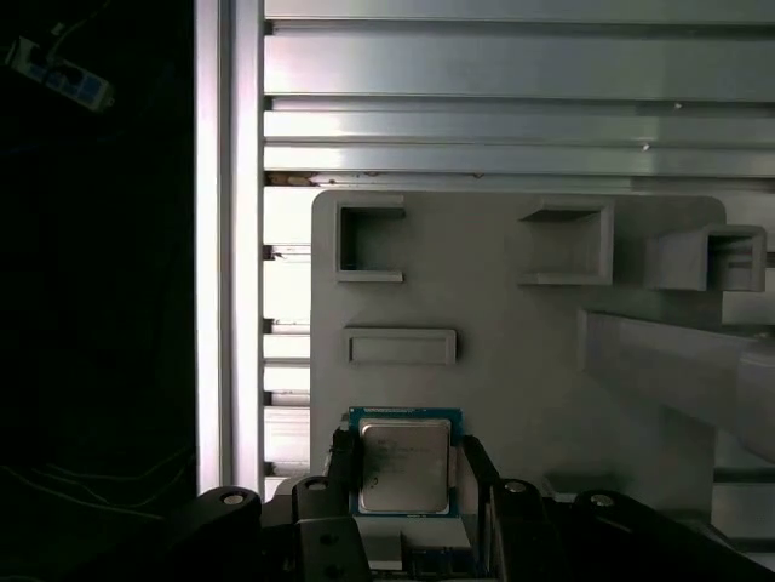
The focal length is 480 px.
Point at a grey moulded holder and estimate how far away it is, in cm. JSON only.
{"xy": [569, 249], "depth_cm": 24.8}
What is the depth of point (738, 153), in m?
0.253
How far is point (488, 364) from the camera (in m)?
0.254
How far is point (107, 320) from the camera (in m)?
1.094
